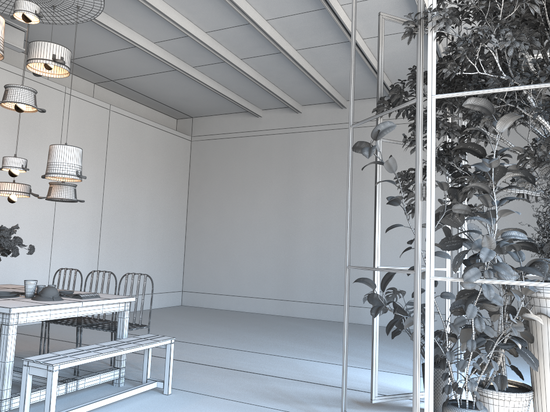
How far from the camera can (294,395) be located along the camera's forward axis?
4223 millimetres

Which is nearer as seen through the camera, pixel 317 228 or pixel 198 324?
pixel 198 324

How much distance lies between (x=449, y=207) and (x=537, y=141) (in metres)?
1.22

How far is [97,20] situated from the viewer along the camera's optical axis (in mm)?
6190

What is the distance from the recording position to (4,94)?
13.3ft

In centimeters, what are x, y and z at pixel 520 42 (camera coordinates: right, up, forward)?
(157, 105, 303)

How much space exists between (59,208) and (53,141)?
109 centimetres

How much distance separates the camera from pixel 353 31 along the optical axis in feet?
12.5

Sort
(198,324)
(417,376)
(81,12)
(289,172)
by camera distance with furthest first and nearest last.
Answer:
(289,172)
(198,324)
(81,12)
(417,376)

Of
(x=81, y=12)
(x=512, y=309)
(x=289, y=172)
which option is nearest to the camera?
(x=512, y=309)

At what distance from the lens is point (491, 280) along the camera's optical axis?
2701 millimetres

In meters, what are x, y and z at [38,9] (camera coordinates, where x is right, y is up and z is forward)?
(-2.01, 1.67, 4.04)

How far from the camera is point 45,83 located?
759 centimetres

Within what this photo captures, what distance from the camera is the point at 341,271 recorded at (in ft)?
30.0

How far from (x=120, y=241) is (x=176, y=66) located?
3.50 meters

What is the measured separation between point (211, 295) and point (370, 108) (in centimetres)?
516

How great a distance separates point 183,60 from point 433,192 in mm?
5928

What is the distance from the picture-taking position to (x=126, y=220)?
30.1 ft

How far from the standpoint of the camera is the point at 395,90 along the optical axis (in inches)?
150

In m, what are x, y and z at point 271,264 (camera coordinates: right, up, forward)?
(-0.07, -1.21, 9.82)

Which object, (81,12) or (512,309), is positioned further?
(81,12)

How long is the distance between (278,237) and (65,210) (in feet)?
13.3

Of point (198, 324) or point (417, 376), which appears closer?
point (417, 376)
